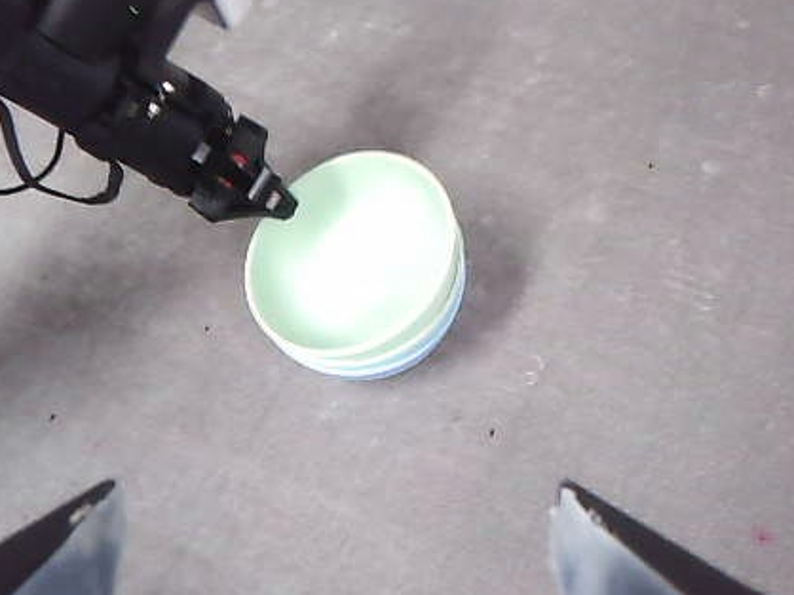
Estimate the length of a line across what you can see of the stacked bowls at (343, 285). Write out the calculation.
Physical size ≈ 13.9 cm
Edge pixels: (280, 349), (443, 186)
Size in the image = √((443 - 280)² + (349 - 186)²) = 231 px
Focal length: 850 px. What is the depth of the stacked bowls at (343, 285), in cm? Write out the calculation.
Depth = focal length × physical size / size in the image = 850 × 13.9 / 231 = 51.1 cm
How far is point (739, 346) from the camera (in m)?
0.526
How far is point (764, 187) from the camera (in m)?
0.581
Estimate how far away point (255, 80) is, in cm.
72.0
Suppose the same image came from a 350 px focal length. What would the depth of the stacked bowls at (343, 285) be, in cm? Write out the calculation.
Depth = focal length × physical size / size in the image = 350 × 13.9 / 231 = 21.1 cm
